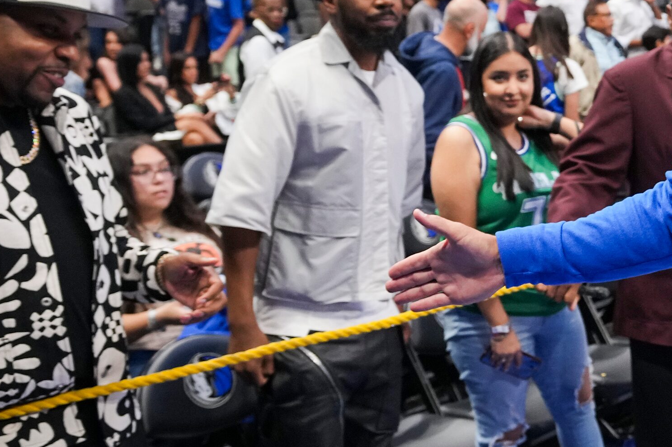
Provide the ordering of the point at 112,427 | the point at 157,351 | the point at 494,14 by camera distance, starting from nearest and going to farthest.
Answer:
the point at 112,427
the point at 157,351
the point at 494,14

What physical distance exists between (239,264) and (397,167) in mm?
565

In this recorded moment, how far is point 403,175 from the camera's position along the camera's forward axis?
2853 mm

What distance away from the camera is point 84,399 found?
2.11 metres

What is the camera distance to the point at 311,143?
2643 mm

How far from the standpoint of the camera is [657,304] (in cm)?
252

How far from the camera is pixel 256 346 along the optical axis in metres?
2.59

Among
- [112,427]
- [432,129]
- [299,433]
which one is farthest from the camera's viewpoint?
[432,129]

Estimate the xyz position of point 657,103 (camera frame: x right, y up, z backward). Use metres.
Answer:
(0.91, 0.34, -2.58)

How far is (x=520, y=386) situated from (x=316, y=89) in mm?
1195

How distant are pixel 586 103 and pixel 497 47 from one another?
3.30 metres

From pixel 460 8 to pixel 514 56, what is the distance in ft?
6.70

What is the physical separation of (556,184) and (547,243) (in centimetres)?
114

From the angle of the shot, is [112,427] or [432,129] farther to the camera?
[432,129]

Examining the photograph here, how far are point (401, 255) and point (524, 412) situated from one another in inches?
27.7

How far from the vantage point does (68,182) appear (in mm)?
2154

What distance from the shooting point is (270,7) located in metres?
6.66

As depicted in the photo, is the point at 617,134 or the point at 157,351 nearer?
the point at 617,134

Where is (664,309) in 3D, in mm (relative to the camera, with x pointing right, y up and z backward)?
(894, -238, -2504)

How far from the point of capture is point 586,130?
2.67 metres

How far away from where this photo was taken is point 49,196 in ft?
6.96

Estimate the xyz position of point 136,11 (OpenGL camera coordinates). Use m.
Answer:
(-1.87, 2.00, -8.96)
